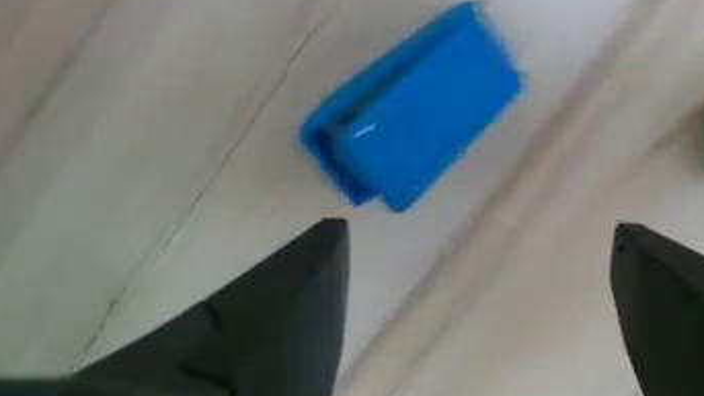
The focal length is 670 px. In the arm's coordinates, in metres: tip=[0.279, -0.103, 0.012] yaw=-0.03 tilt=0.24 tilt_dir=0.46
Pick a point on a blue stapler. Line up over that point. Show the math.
Blue stapler: pixel (393, 128)
Spot straight below the gripper: (450, 205)
Gap right in the image ~ -0.015 m
Gap up in the image ~ 0.021 m
Image right, in the arm's axes = (cos(yaw), sin(yaw)) = (cos(-0.03), sin(-0.03)) = (1.000, -0.030)
Image up, in the arm's axes = (-sin(yaw), cos(yaw)) = (0.030, 1.000)
Move = gap right * image right + gap up * image up = -0.015 * (1.000, -0.030) + 0.021 * (0.030, 1.000) = (-0.014, 0.021) m
New position = tip + move = (0.279, -0.103) + (-0.014, 0.021) = (0.265, -0.082) m
Distance to move = sqrt((-0.014)**2 + 0.021**2) = 0.025 m
Lined up before the move (within 0.02 m)? 0.025 >= 0.02, so no
